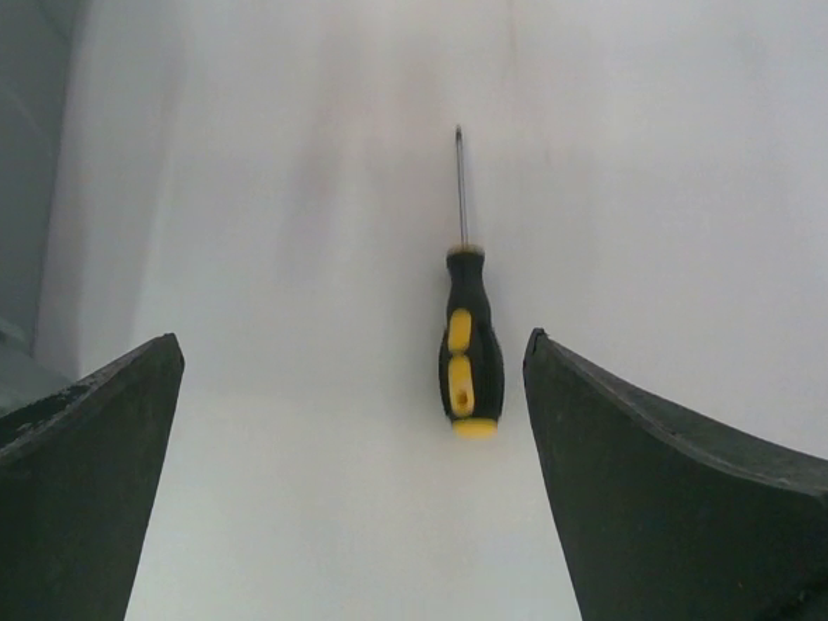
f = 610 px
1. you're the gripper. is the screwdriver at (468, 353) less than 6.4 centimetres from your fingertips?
No
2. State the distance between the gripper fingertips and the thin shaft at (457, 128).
About 19.9 centimetres
